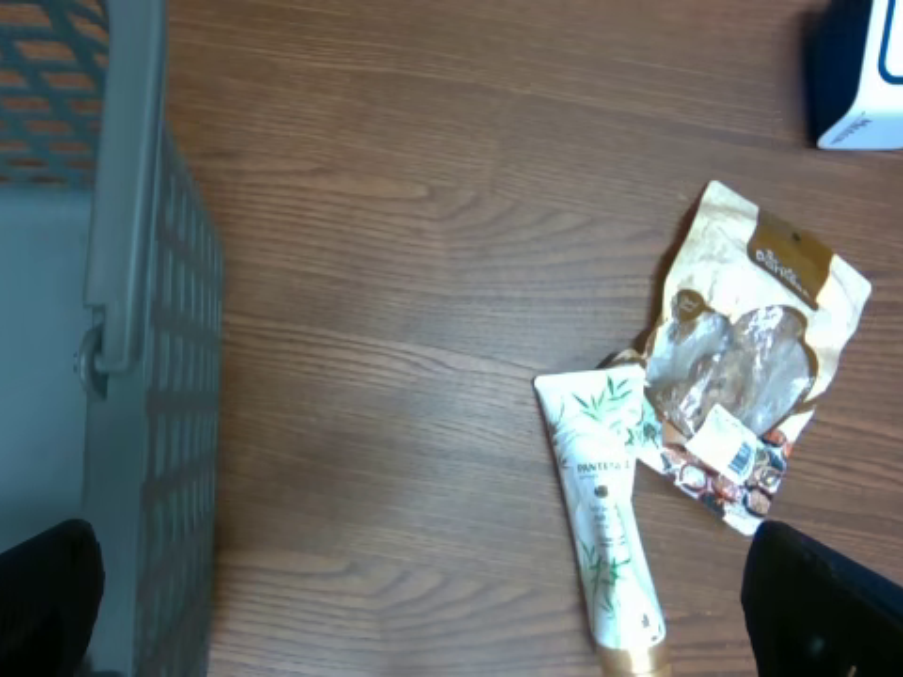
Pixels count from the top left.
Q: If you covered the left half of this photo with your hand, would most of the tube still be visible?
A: yes
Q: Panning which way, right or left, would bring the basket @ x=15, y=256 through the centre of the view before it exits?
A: left
